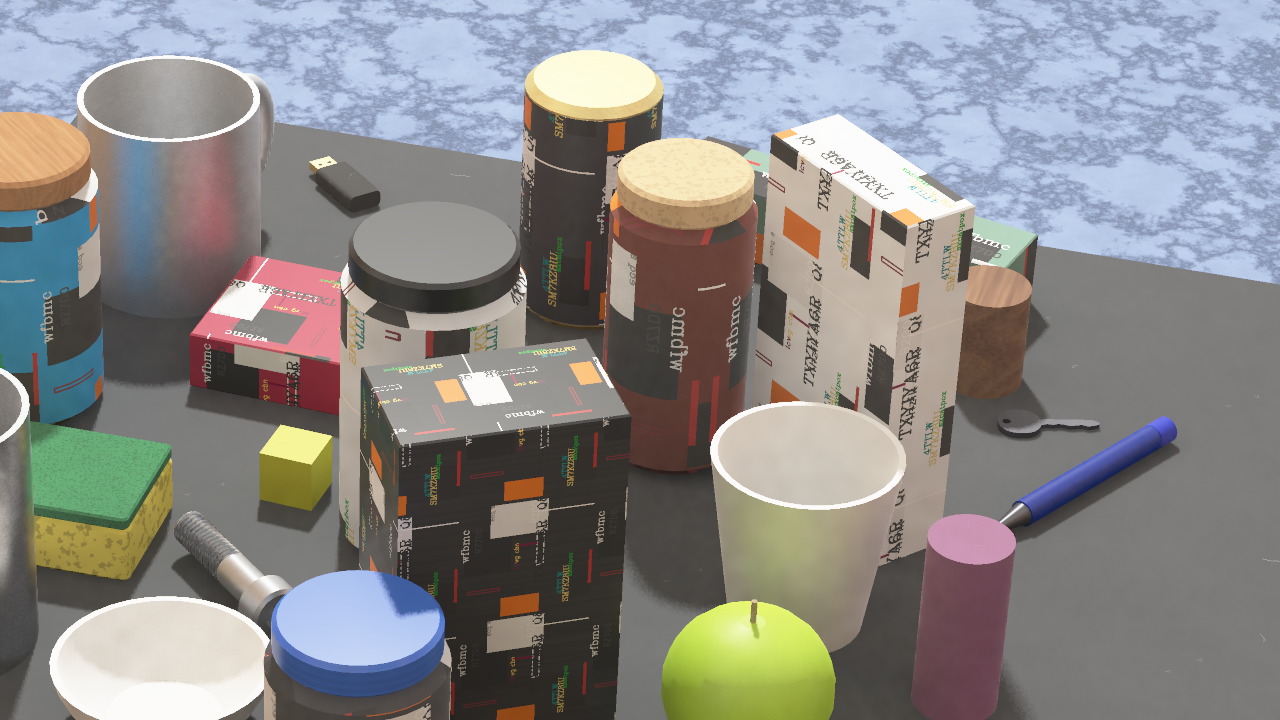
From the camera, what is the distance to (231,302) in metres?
1.865

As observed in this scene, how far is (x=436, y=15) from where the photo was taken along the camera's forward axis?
4224 mm

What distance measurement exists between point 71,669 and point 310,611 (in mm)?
154

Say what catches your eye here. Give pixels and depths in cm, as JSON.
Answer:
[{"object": "can", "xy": [578, 175], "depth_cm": 186.5}, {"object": "plug", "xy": [345, 184], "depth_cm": 200.4}]

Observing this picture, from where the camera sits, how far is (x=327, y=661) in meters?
1.497

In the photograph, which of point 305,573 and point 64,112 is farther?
point 64,112

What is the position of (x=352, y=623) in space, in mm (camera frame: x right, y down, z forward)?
(-110, 101, 1518)

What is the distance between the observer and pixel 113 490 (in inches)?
67.66

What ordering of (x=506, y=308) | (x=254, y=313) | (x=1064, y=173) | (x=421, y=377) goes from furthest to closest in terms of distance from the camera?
(x=1064, y=173)
(x=254, y=313)
(x=506, y=308)
(x=421, y=377)

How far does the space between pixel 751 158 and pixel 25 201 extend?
0.406 m

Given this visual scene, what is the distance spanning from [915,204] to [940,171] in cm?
231.7

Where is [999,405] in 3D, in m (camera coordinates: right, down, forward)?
(0.170, 0.022, 1.873)

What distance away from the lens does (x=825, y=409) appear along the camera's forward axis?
1707mm

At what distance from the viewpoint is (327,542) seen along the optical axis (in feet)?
5.745

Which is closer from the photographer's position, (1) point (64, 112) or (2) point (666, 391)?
(2) point (666, 391)

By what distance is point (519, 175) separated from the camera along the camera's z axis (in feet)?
6.693

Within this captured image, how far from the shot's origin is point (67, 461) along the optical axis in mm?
1736

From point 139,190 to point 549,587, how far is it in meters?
0.383
